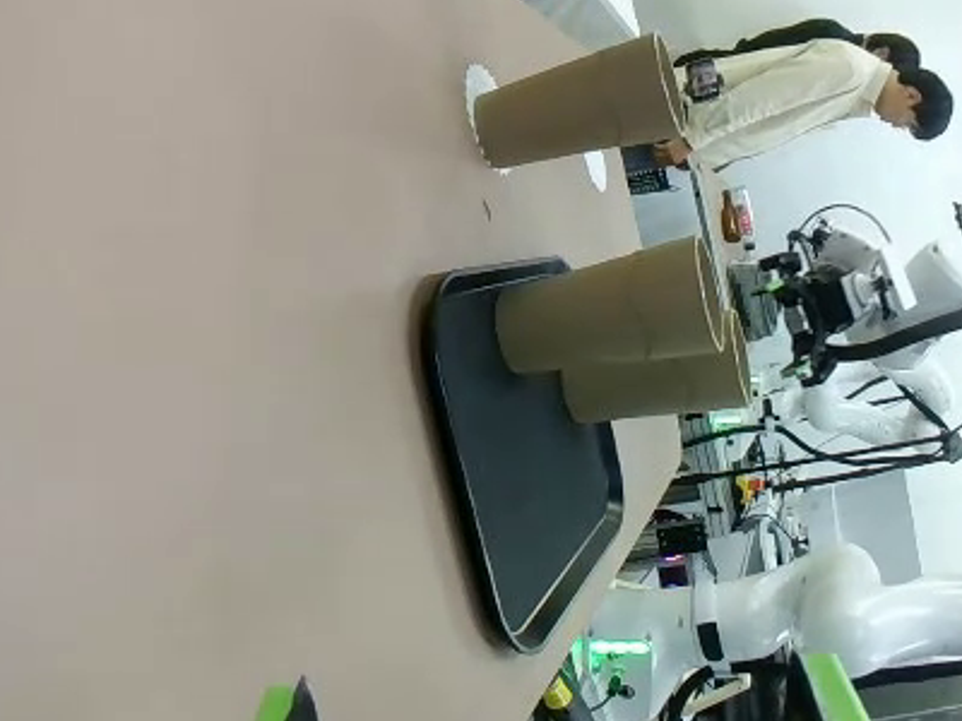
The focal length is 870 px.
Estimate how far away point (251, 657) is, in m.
0.323
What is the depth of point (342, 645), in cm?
38.8
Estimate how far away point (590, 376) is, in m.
0.749
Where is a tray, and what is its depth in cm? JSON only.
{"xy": [537, 484], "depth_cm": 66.3}
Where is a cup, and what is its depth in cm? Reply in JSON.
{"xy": [607, 99], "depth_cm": 63.7}
